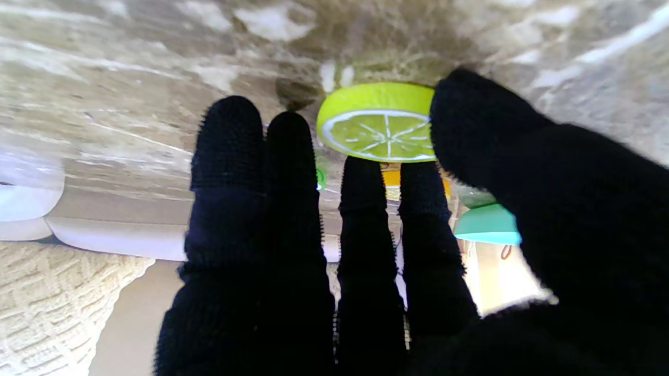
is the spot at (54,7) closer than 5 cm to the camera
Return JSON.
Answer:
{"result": false}
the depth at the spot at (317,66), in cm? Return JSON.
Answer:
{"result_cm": 8.6}
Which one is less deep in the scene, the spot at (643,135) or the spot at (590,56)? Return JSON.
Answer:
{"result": "spot at (590,56)"}
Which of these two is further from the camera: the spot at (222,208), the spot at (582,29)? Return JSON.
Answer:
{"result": "spot at (222,208)"}
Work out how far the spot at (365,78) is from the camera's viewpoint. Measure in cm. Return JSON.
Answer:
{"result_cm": 8.9}
